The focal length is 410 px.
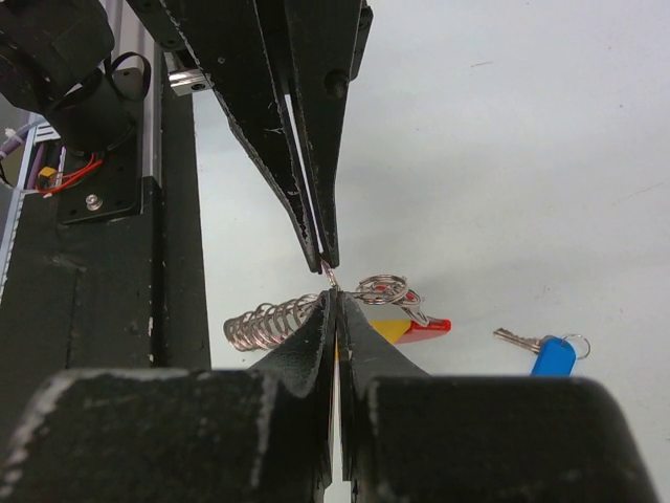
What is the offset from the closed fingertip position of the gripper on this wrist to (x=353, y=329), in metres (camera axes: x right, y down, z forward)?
(0.005, 0.002, -0.045)

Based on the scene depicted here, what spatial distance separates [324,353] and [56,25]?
1.111ft

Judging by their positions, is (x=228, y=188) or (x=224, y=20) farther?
(x=228, y=188)

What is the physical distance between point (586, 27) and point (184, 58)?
49.8 cm

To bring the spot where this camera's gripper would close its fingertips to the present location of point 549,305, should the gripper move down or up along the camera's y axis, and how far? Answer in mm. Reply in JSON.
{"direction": "down", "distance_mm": 21}

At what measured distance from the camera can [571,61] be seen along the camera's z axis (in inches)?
17.30

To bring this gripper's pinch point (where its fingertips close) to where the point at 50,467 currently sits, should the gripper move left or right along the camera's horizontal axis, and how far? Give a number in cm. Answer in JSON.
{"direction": "left", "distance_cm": 2.0}

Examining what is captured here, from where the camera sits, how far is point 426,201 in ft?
1.17

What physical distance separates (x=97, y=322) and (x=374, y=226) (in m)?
0.23

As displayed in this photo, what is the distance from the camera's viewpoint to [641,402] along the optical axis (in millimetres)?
267

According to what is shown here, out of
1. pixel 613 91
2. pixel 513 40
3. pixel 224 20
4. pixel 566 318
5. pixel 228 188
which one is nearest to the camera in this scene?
pixel 224 20

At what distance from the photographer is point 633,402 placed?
0.27m

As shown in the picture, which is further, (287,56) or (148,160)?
(148,160)

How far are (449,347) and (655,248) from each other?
0.623ft

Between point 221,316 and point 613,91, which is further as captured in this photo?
point 613,91

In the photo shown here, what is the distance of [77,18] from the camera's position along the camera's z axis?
30.2cm

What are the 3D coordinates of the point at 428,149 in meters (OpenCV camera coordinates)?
(0.084, -0.099, 0.385)

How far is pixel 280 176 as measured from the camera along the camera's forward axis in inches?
5.58

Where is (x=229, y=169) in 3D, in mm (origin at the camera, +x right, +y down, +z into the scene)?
(-104, -80, 385)

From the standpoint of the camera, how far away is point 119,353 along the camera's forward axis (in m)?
0.30

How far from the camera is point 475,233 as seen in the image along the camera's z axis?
337mm

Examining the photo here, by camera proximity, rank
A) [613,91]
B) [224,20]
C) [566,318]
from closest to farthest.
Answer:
1. [224,20]
2. [566,318]
3. [613,91]

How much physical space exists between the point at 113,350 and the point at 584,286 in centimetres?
35.6

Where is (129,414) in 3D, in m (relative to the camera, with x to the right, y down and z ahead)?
(-0.017, 0.013, 0.032)

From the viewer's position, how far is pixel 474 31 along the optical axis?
1.545ft

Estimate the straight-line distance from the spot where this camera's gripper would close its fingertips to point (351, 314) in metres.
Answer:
0.03

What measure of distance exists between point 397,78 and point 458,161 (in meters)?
0.13
